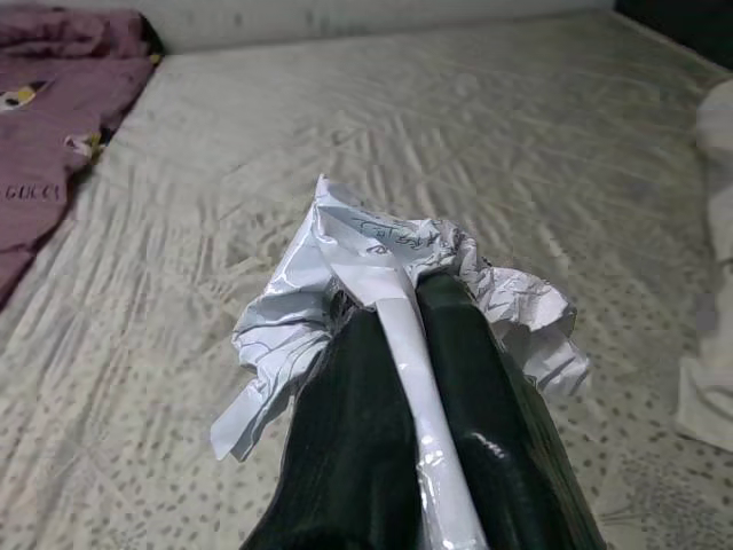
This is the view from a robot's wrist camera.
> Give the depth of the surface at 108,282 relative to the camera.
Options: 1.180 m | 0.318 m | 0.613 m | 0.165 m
0.613 m
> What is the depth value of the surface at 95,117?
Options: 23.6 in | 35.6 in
35.6 in
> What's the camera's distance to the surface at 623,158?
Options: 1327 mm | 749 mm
749 mm
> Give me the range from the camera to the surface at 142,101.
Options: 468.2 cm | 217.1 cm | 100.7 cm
100.7 cm
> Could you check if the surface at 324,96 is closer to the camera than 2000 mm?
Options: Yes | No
Yes
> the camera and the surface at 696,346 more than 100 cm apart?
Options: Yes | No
No
